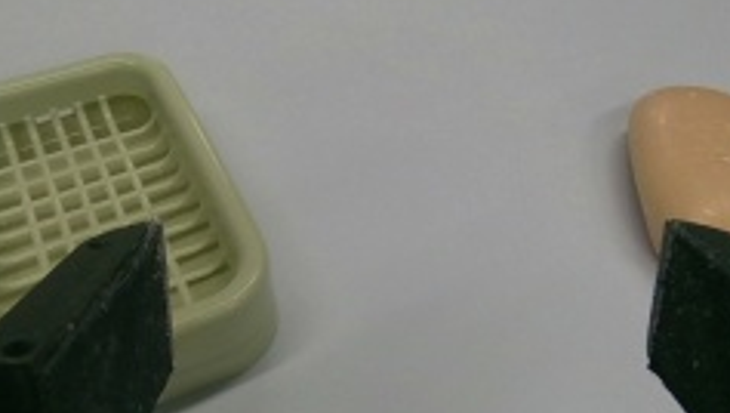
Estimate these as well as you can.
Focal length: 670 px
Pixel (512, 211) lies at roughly 24.7cm from the camera.
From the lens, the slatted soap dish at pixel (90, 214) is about 21.2cm away.
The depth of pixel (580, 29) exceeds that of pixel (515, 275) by 9.9cm.
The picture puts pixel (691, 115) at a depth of 25.4cm.
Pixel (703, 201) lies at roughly 22.6cm from the camera.
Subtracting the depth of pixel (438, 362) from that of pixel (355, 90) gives 8.2cm.
